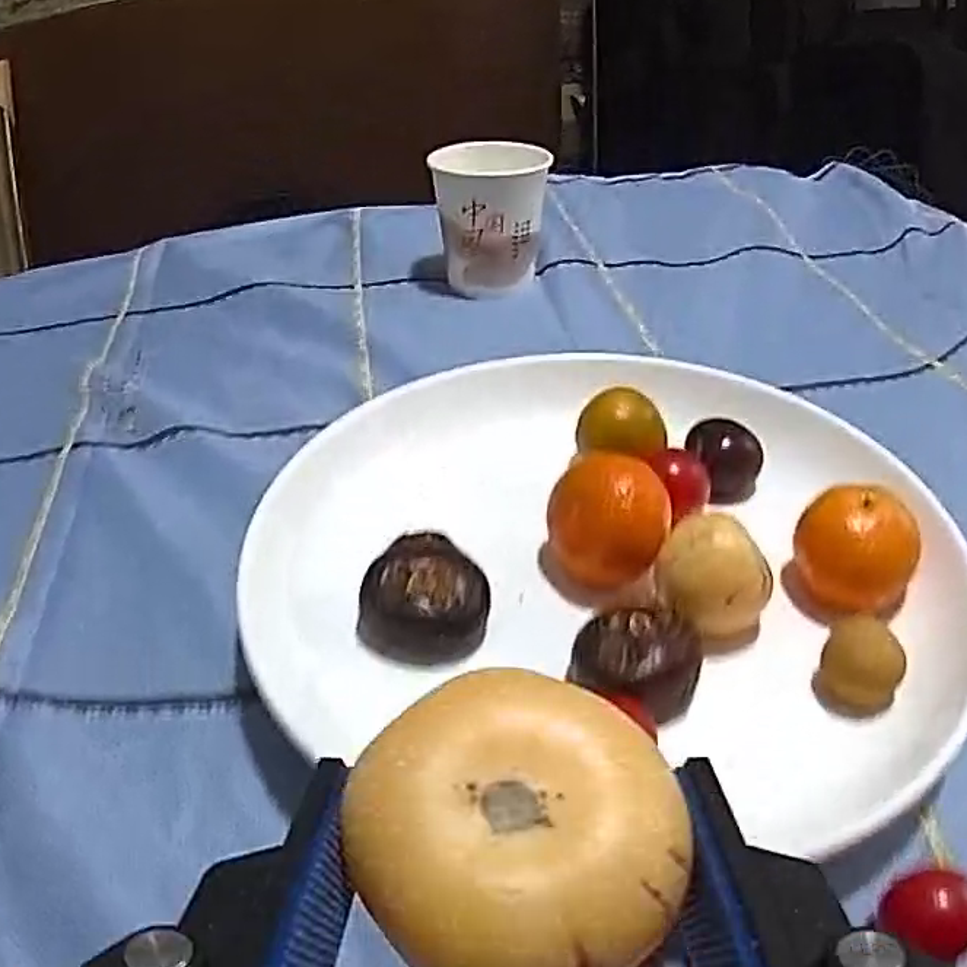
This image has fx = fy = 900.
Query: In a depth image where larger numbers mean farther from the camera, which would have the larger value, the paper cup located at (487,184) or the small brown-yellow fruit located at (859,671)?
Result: The paper cup
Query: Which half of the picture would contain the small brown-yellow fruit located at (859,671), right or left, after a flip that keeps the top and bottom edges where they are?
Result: Left
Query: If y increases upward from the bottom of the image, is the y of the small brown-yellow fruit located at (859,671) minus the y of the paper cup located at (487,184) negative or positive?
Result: Negative
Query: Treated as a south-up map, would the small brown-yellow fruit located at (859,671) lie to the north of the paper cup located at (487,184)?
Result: Yes
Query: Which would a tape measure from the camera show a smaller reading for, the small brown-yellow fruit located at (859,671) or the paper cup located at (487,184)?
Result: The small brown-yellow fruit
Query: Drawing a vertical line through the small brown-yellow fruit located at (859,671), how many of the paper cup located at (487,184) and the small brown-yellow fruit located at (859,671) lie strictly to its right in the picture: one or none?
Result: None
